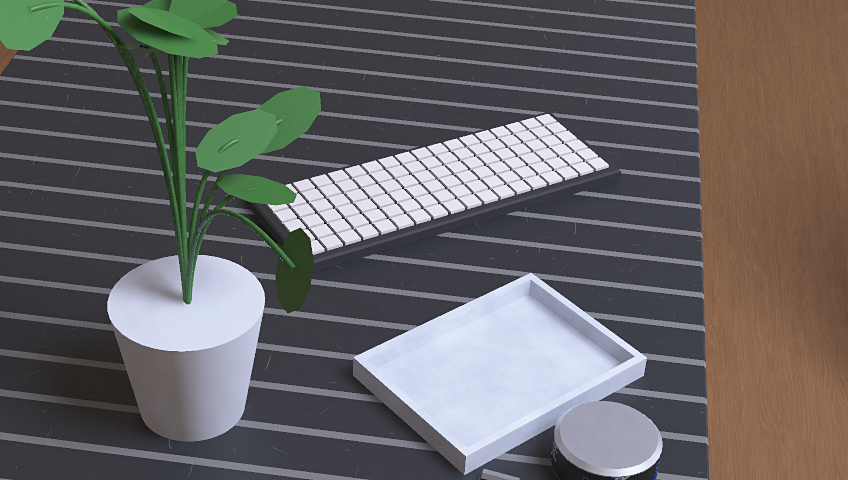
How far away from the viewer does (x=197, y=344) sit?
44.41 inches

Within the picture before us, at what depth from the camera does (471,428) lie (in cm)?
122.2

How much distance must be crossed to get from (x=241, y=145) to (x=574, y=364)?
362 mm

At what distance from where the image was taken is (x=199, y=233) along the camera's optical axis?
109.6cm

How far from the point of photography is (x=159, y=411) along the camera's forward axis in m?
1.179

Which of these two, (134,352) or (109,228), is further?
(109,228)

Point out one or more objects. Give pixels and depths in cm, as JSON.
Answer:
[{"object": "can", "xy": [605, 443], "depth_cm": 116.9}, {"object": "tray", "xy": [497, 370], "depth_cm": 128.2}]

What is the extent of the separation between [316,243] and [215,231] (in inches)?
4.17

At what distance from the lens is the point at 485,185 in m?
1.486

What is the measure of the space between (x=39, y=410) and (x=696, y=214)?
2.174 feet

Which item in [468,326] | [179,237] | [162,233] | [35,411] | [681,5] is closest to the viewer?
[179,237]

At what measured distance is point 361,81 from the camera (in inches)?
65.90

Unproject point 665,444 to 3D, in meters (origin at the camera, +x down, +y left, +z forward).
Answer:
(0.166, -0.196, 1.222)

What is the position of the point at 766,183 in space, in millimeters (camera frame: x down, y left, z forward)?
(-119, -723, 3178)

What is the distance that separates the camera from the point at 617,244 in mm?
1445

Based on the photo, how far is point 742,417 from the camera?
8.461 feet

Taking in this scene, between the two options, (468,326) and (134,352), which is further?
(468,326)

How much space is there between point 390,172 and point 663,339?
1.097ft
